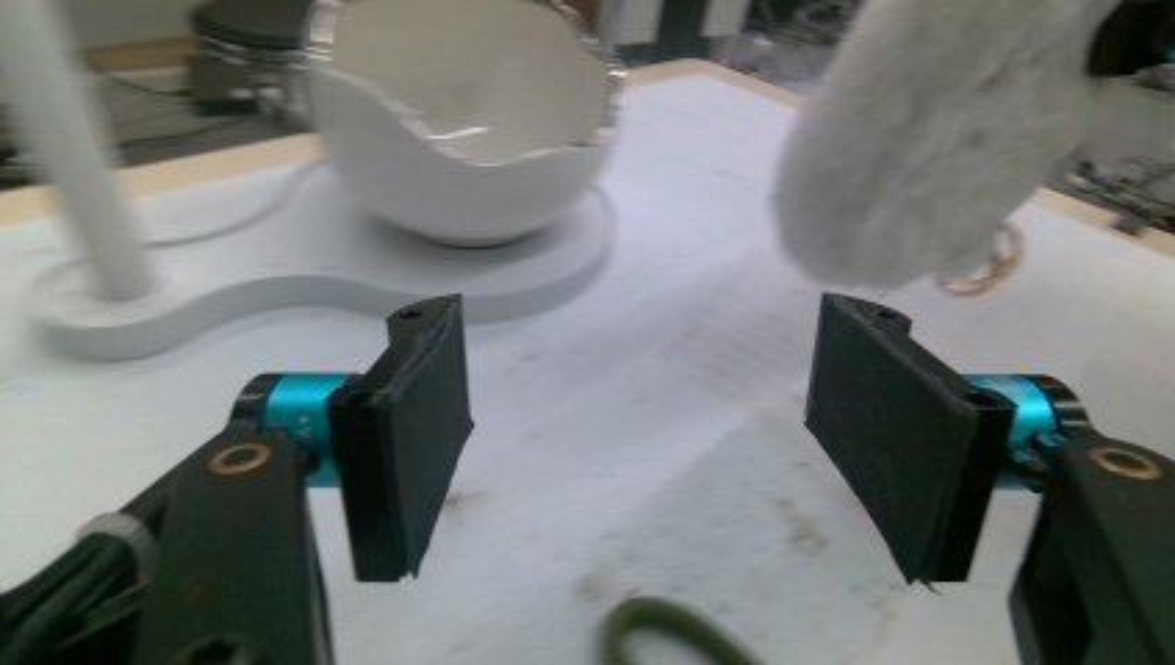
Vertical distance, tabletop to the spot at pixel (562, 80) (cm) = 8.0
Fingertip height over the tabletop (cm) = 9.2
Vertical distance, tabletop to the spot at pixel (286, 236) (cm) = 1.5
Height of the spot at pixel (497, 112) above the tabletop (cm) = 5.6
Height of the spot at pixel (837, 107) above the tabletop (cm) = 11.7
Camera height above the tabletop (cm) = 16.5
